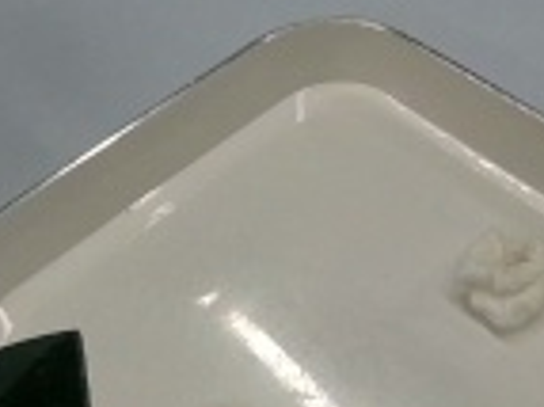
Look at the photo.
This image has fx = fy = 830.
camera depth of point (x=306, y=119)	24.6 cm
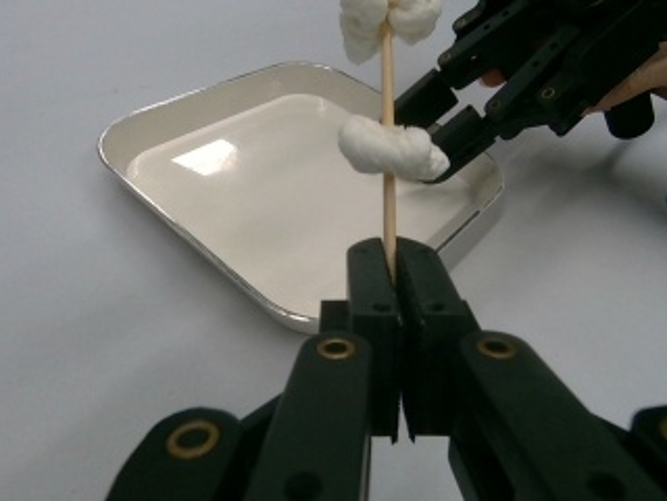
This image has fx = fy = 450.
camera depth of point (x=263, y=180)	22.1 cm
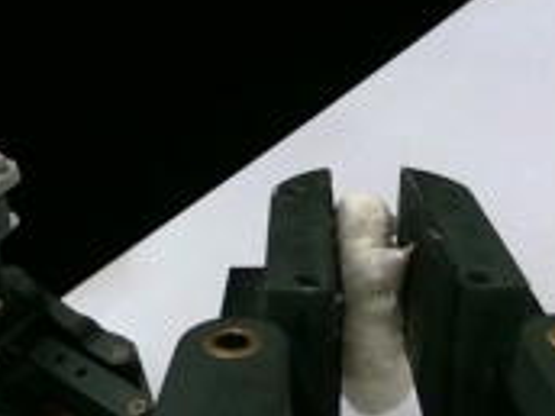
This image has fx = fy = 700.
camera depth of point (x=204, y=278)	43.7 cm
